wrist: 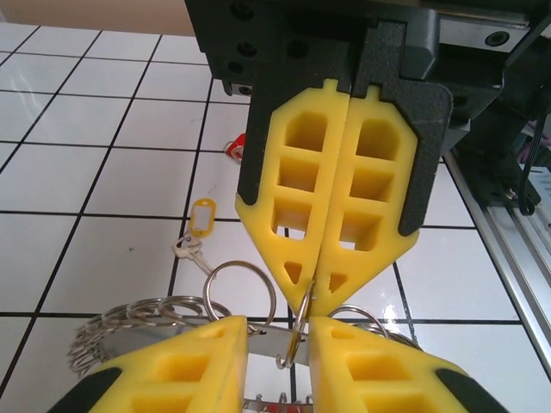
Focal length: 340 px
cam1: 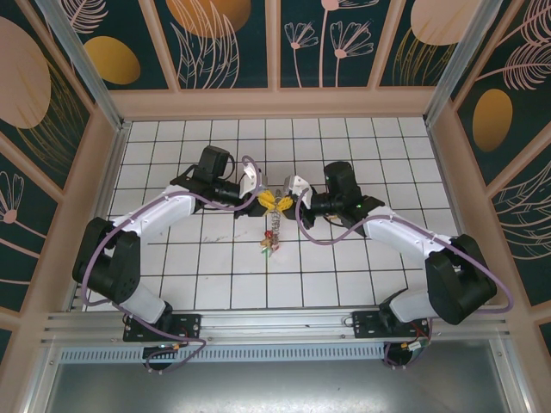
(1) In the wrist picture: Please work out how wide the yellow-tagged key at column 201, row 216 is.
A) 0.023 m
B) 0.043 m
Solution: A
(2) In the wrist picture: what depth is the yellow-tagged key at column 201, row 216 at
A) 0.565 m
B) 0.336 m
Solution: B
